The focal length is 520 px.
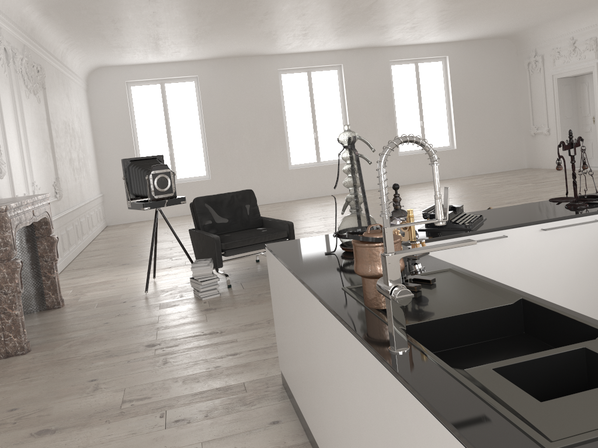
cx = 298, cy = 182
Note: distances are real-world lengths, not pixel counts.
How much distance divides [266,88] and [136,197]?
25.7ft

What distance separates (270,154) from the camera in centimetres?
1347

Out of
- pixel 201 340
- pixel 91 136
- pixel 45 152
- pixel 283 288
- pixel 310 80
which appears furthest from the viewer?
pixel 310 80

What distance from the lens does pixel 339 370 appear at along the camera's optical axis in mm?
1810

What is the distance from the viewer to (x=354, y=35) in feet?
39.3

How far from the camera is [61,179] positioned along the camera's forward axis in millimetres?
8411

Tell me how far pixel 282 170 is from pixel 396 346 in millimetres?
12222

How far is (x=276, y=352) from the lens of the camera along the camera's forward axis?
12.2 feet

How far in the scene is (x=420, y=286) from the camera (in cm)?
190

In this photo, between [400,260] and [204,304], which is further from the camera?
[204,304]

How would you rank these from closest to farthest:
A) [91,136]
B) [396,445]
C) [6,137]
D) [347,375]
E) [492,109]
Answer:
[396,445] < [347,375] < [6,137] < [91,136] < [492,109]

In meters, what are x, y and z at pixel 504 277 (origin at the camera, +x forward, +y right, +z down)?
(2.89, 1.15, 0.53)

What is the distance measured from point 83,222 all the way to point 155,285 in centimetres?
428

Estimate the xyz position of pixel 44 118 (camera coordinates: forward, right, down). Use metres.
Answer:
(7.82, -3.85, -0.98)

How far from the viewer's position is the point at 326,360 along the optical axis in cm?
197

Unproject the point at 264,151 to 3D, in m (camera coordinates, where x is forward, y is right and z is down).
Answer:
(13.42, -0.90, -0.80)

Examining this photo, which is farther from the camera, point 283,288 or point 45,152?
point 45,152

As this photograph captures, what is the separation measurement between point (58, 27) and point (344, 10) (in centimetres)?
494

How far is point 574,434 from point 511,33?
14981 millimetres

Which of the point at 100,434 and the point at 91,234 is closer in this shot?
the point at 100,434

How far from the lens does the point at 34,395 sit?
3.44 m

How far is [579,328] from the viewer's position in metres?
1.45

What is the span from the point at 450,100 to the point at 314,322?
13.6 meters
